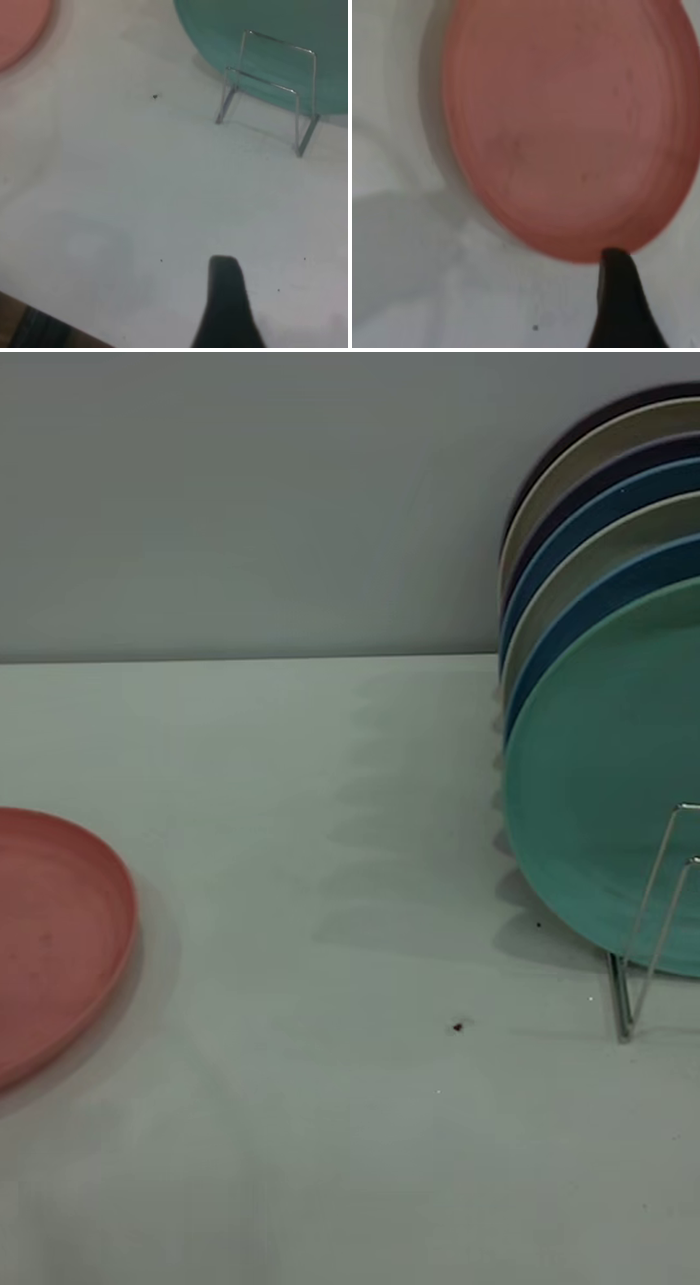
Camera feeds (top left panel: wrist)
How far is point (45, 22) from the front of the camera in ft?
1.70

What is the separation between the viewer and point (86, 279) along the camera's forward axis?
41.6 centimetres

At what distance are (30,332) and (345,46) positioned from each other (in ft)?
3.74

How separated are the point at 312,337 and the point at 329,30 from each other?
24.7 cm

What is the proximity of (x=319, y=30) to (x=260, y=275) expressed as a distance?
0.21 meters

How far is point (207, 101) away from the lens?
1.512ft

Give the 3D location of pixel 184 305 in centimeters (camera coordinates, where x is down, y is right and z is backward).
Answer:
(11.7, 0.9, -39.4)

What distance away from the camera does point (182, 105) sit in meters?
0.46

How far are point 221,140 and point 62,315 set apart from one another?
228mm

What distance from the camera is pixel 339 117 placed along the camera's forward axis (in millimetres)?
434

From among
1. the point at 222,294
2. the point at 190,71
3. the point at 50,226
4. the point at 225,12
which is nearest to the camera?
the point at 222,294

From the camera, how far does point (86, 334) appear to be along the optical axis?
41.3 cm

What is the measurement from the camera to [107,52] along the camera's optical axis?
50.1 centimetres

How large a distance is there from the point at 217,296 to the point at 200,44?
358 millimetres

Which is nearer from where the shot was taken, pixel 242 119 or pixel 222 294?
pixel 222 294

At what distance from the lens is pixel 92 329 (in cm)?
39.9

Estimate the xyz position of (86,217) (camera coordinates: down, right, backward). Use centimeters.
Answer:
(4.4, -8.7, -43.7)

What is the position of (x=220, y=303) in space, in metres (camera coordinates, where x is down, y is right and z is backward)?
(0.029, 0.010, -0.099)

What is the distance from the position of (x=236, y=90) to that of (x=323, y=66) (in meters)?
0.10

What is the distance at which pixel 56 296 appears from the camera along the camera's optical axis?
16.31 inches

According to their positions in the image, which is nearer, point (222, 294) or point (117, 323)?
point (222, 294)

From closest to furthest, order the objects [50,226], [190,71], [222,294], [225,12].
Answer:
[222,294], [225,12], [50,226], [190,71]

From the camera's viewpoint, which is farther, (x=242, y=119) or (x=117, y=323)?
(x=242, y=119)
